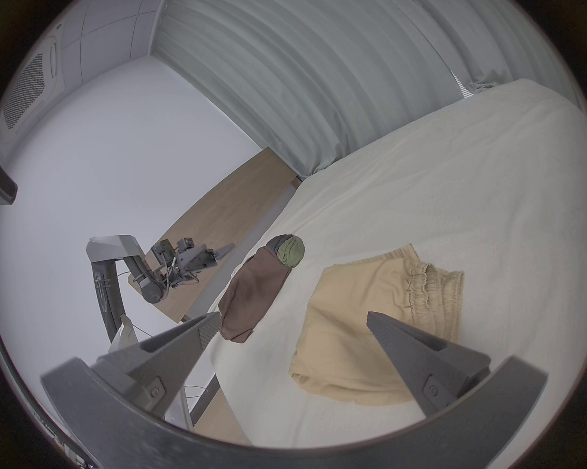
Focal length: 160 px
i need the depth for point <201, 110>
A. 10.5in
B. 27.0in
C. 43.2in
D. 16.9in
C
Distance of point <355, 281> from the lens?
A. 10.8in
B. 30.6in
C. 18.1in
D. 51.6in
A
I need the actual distance from point <304, 297> to point <355, 281>, not the on-screen one.
A. 12.3in
B. 6.4in
C. 23.7in
B
camera to point <286, 292> distance pls
A. 33.7in
B. 18.2in
B
Tell me the distance from the viewpoint to point <365, 134>.
A. 79.1in
B. 37.0in
C. 17.3in
B
Q: distance between point <201, 110> and point <204, 107>?
A. 2.2in
B. 1.3in
A
Can you tell me whether point <204, 107> or point <304, 297> is closer to the camera?
A. point <204, 107>
B. point <304, 297>
B
